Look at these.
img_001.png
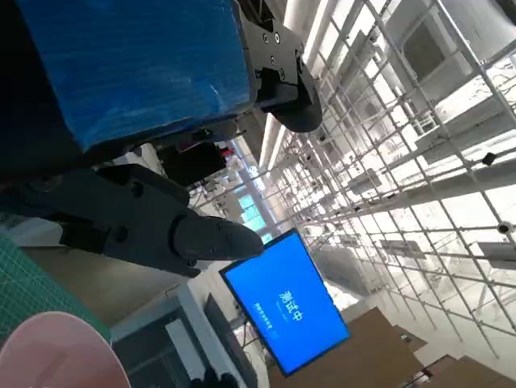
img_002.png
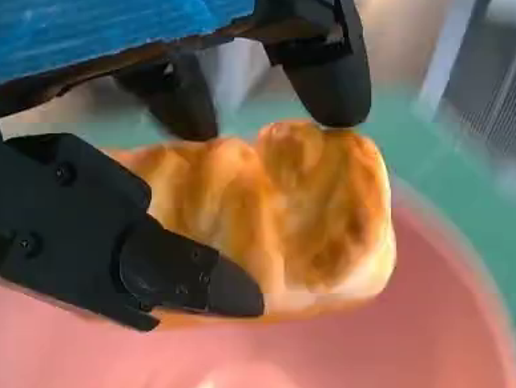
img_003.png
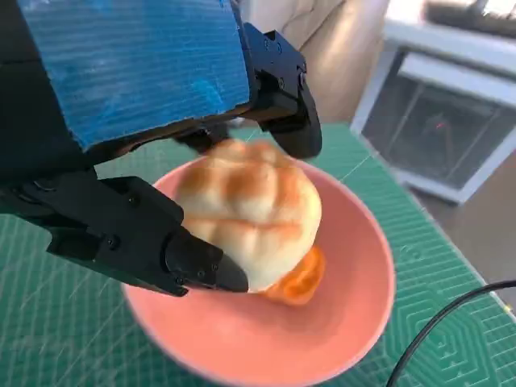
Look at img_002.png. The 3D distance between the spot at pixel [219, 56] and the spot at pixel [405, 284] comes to 1.27 meters.
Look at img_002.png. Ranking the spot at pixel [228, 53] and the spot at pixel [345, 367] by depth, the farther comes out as the spot at pixel [228, 53].
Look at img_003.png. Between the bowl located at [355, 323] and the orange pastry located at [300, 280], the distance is 0.05 meters.
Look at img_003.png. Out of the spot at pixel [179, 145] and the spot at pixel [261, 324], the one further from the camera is the spot at pixel [179, 145].
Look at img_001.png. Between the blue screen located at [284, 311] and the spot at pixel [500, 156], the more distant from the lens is the spot at pixel [500, 156].
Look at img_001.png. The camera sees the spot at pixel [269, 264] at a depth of 1.16 meters.
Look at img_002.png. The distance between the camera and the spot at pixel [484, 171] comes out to 0.43 meters.
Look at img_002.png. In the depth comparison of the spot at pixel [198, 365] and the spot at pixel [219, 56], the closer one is the spot at pixel [198, 365].
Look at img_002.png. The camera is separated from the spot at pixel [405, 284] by 0.24 meters.
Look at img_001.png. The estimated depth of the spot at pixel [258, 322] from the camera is 1.16 meters.
